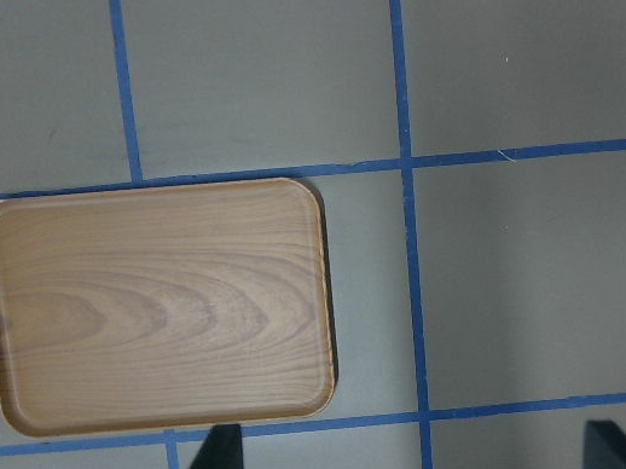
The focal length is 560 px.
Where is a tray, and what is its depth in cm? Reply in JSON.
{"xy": [158, 306], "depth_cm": 51.7}
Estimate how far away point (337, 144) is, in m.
0.505
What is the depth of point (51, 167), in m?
0.502
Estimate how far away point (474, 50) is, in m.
0.498
